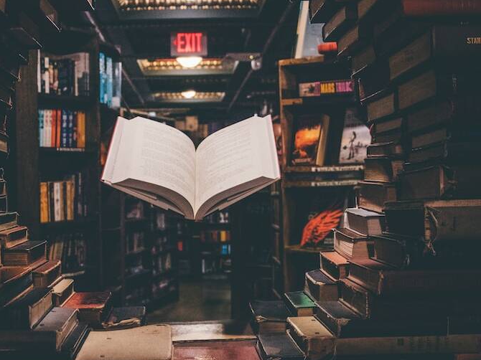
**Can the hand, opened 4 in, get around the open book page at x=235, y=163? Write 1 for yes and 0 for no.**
0

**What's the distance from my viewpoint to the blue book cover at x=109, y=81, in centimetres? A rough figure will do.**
240 cm

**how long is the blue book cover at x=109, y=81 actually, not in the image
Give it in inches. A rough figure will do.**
8 in

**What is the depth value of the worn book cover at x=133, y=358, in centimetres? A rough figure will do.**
89 cm

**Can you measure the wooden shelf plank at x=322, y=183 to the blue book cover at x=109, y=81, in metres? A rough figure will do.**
0.98 m

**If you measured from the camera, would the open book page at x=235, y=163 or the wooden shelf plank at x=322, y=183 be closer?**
The open book page

